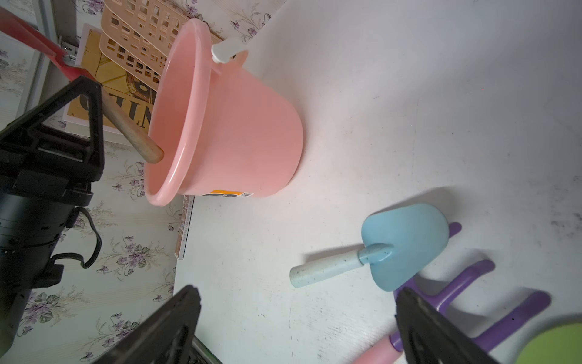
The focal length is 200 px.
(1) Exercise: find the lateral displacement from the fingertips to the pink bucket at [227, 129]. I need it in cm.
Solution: 7.4 cm left.
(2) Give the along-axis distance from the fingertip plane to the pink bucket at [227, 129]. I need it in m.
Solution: 0.161 m.
